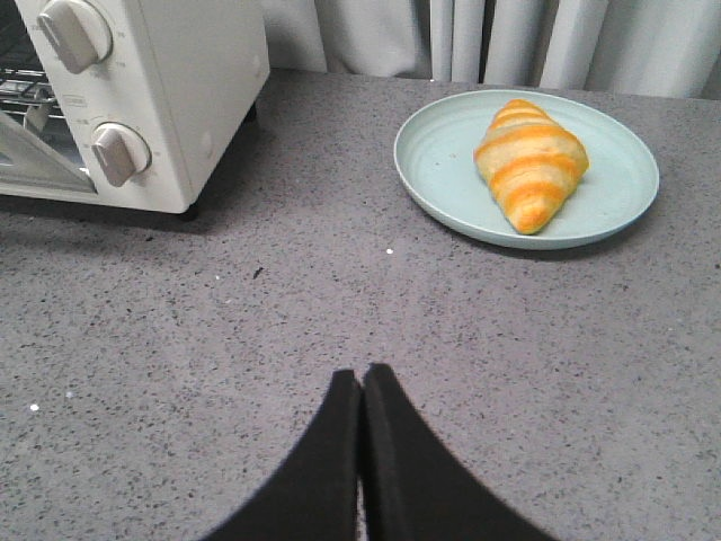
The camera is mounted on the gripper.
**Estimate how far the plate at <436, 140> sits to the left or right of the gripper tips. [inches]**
Right 2.7 inches.

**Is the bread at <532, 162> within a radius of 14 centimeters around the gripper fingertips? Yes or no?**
No.

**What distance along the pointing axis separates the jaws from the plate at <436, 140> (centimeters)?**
~39.7 centimeters.

